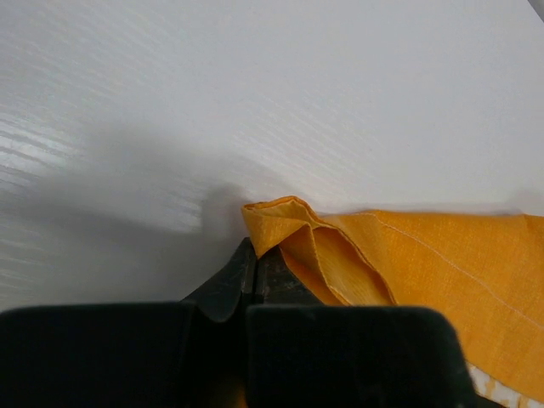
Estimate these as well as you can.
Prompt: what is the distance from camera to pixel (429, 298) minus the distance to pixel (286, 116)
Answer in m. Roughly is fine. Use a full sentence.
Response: Depth-wise, pixel (429, 298) exceeds pixel (286, 116) by 0.03 meters.

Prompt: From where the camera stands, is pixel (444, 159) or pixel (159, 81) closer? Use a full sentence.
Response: Between pixel (159, 81) and pixel (444, 159), the nearer to the camera turns out to be pixel (159, 81).

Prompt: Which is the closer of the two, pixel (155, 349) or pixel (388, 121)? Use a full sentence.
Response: For pixel (155, 349) versus pixel (388, 121), closer to the camera is pixel (155, 349).

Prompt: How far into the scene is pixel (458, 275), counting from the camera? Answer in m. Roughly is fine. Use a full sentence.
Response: Along the camera's viewing axis, pixel (458, 275) is 0.21 meters out.

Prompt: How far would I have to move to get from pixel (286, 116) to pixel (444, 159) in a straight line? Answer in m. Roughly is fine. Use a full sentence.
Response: Going straight from pixel (286, 116) to pixel (444, 159) covers 0.12 meters.

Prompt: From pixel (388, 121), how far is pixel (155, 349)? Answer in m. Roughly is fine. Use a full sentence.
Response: The direct distance between pixel (388, 121) and pixel (155, 349) works out to 0.19 meters.

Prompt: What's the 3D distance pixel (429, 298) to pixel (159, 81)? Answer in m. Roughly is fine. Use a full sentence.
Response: distance from pixel (429, 298) to pixel (159, 81) is roughly 0.18 meters

